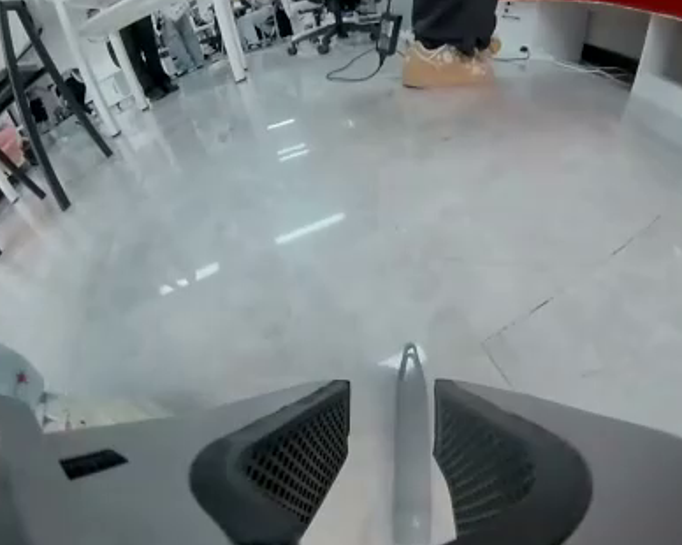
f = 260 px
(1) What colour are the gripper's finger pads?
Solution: Dark grey or black
(2) What's the z-distance of the point near [410, 472] from the camera in cm?
Solution: 13.5 cm
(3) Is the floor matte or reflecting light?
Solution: Reflecting light
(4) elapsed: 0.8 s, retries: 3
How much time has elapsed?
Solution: 0.8 s
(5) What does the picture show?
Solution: A gripper with two dark ridged fingers is held over a shiny, pale floor in a room with desks, chairs and a cardboard-coloured box or bag in the background.
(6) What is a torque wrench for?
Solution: It tightens a bolt or nut to a set torque.
